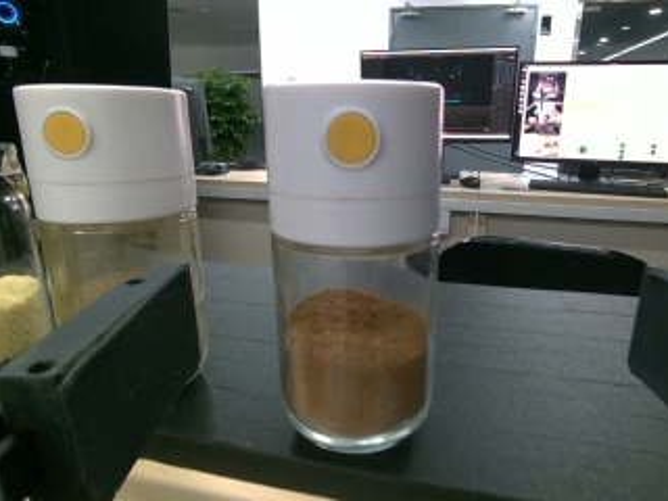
The spot at pixel [216, 26] lies at a distance from the brown-powder jar at [353, 259] of about 5.46 metres.
In the real scene, the spot at pixel [128, 316] and the potted plant at [228, 111] are separated by 4.59 metres, point to point.
The camera is separated from the brown-powder jar at [353, 259] by 0.14 metres.
The potted plant at [228, 111] sits 4.36 metres from the camera.
From the lens, the spot at pixel [142, 360] is about 0.08 metres away.
